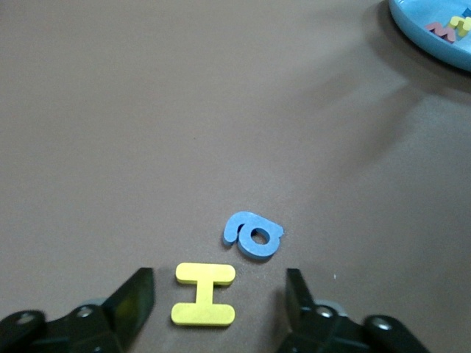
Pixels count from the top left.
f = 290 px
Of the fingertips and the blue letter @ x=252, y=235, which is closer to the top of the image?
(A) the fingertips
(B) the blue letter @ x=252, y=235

B

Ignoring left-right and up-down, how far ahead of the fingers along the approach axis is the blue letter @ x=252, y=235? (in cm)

1 centimeter

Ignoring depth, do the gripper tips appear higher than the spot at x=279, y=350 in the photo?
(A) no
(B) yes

B

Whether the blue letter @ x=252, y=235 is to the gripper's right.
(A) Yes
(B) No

A

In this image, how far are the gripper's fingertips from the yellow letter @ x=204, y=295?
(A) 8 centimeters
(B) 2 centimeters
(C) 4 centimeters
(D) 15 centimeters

B

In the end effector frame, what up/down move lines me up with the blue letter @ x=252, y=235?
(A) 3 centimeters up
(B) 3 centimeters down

A

